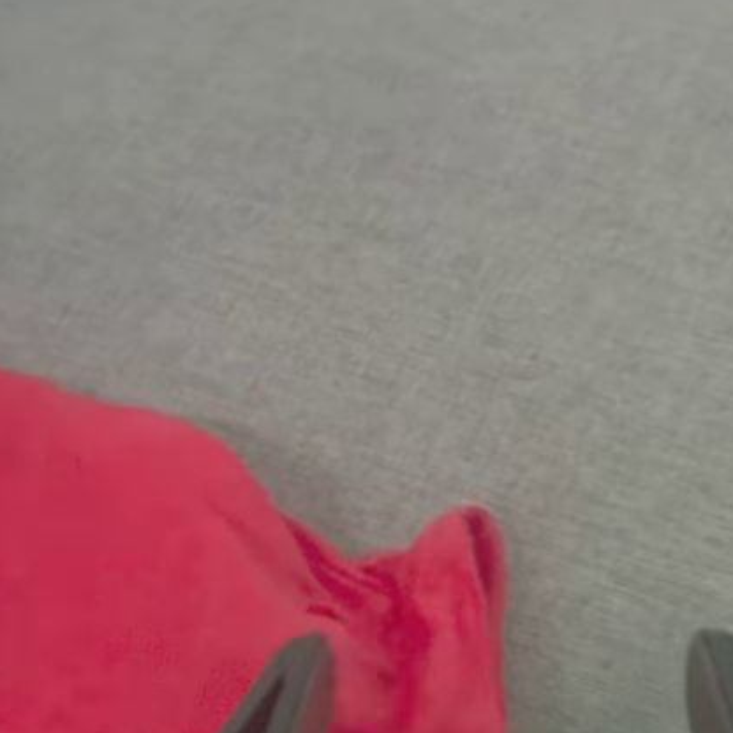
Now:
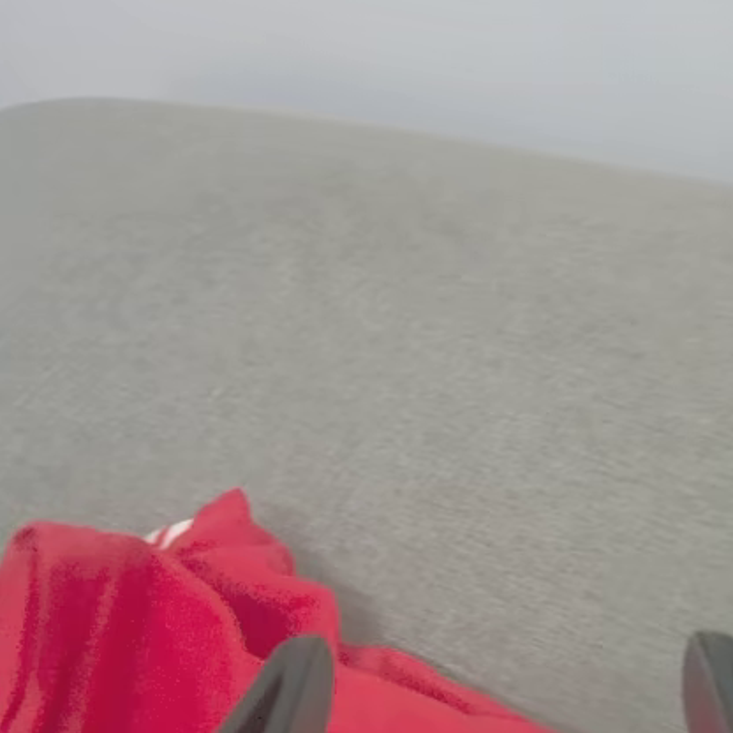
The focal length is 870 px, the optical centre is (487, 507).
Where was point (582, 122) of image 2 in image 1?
out of view
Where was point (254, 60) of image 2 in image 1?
out of view
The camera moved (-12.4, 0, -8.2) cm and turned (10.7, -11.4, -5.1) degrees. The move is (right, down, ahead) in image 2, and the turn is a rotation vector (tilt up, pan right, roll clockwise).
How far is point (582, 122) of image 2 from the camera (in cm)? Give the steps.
Same point in image 1: out of view, so can't triangulate
Depth ~ 57.3 cm
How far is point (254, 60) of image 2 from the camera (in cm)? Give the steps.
Same point in image 1: out of view, so can't triangulate
Depth ~ 66.7 cm
